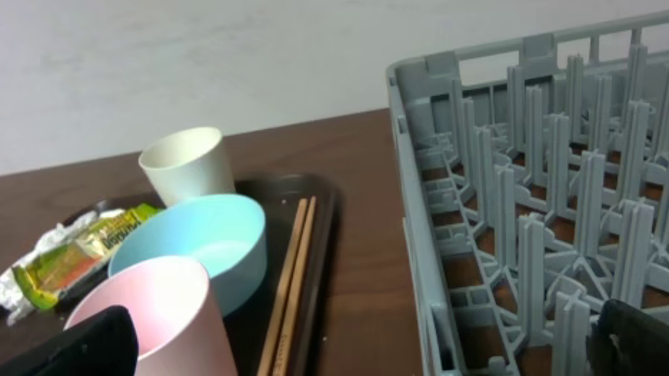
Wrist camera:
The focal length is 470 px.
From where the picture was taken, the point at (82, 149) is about 675 millimeters away.
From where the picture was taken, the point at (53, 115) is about 649 millimeters away.
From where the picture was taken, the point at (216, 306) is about 254 millimeters away.
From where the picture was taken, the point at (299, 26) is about 562 millimeters away.
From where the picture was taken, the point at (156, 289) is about 275 millimeters away.
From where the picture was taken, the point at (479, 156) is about 332 millimeters away.
